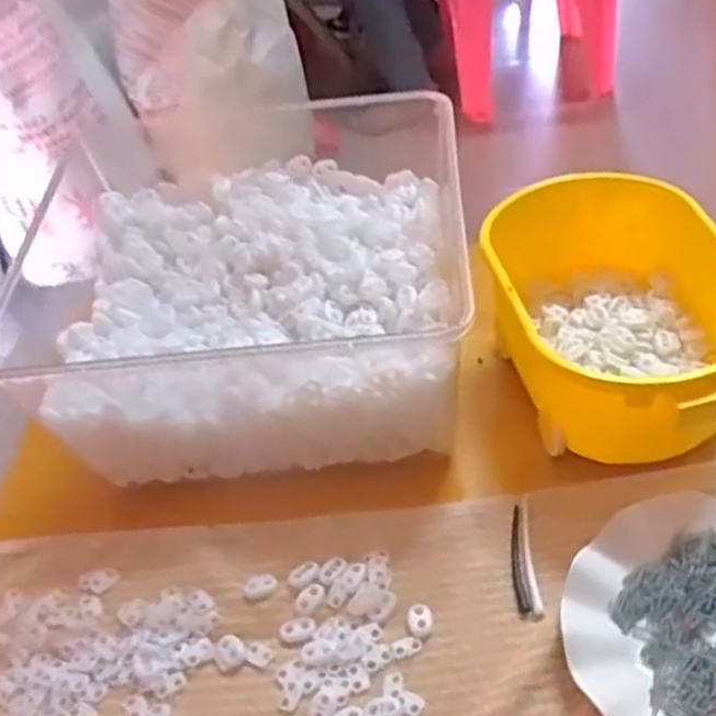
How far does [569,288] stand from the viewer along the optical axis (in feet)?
2.157

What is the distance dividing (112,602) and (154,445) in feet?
0.351

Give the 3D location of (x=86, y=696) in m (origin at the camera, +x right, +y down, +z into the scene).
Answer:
(-0.163, 0.206, 0.481)

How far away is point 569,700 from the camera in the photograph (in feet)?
1.371

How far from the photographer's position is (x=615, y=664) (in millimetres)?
423

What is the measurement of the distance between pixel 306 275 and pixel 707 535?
13.50 inches

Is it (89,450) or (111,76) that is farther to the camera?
(111,76)

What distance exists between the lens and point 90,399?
0.539 metres

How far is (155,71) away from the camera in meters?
1.705

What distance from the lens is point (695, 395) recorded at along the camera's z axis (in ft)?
1.515

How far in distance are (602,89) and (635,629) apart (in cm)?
187.0

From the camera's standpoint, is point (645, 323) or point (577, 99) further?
point (577, 99)

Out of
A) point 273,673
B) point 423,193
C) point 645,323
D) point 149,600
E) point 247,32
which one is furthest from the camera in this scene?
point 247,32

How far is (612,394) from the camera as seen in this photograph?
47.6 cm

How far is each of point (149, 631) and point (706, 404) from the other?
0.374m

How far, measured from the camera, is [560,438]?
54.6cm

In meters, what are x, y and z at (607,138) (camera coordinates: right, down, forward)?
(0.617, -0.525, 1.991)

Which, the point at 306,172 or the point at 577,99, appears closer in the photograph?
the point at 306,172

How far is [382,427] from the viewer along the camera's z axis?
0.543 metres

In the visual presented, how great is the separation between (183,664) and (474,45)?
5.651ft

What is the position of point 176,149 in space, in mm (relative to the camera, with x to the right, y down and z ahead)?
(-309, -352, 1571)

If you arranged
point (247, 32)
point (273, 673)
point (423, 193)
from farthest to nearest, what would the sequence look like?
point (247, 32)
point (423, 193)
point (273, 673)

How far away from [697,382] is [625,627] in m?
0.157
